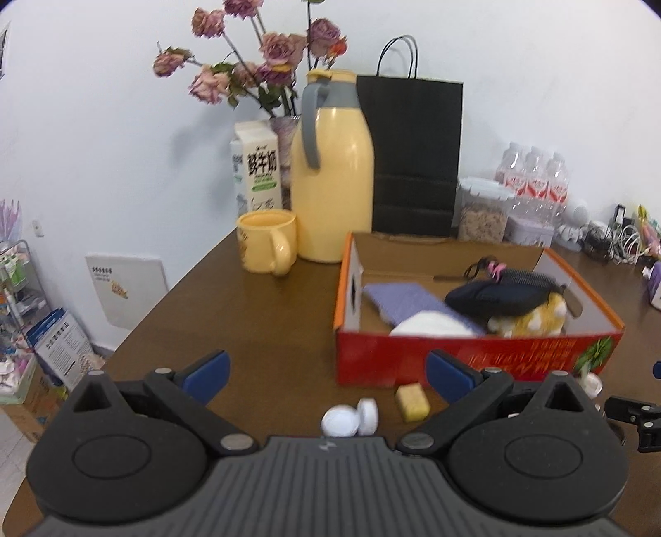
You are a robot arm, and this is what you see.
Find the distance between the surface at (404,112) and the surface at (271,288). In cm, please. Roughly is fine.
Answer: approximately 41 centimetres
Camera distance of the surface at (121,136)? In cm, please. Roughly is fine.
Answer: approximately 71 centimetres
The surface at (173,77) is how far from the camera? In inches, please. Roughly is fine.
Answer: approximately 24 inches
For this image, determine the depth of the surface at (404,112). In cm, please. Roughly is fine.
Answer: approximately 52 centimetres
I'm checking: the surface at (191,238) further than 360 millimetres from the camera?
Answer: yes
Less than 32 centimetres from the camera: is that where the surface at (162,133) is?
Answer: no
